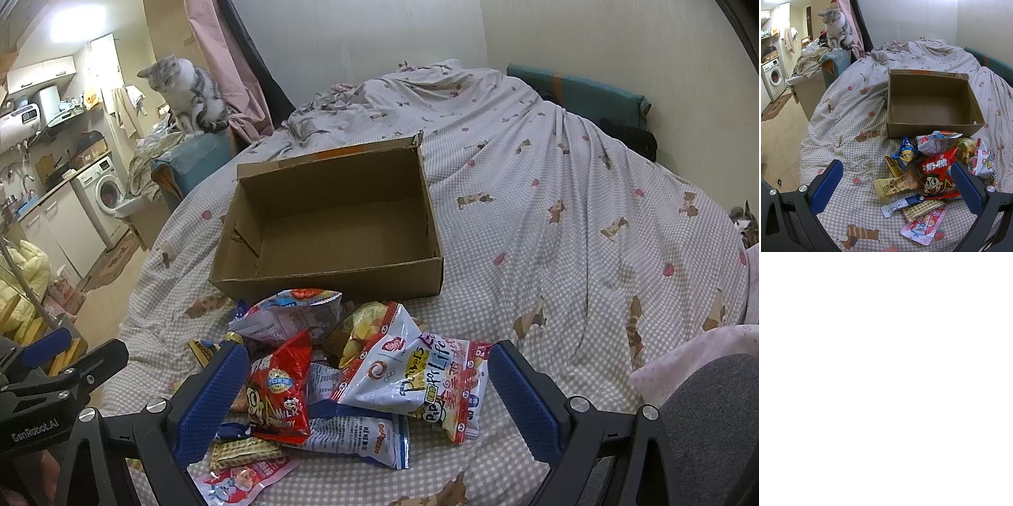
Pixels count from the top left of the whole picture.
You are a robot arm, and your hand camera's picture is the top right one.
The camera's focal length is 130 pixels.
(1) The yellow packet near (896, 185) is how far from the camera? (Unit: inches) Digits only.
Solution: 9.3
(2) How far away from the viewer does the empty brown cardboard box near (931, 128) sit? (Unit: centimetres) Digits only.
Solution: 30.0
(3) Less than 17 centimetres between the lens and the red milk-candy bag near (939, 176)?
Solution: No.
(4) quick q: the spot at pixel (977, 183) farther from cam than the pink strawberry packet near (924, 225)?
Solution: No.
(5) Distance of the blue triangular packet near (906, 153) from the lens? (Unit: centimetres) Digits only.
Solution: 26.7
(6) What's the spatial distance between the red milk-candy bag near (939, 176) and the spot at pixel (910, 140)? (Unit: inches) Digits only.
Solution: 6.3
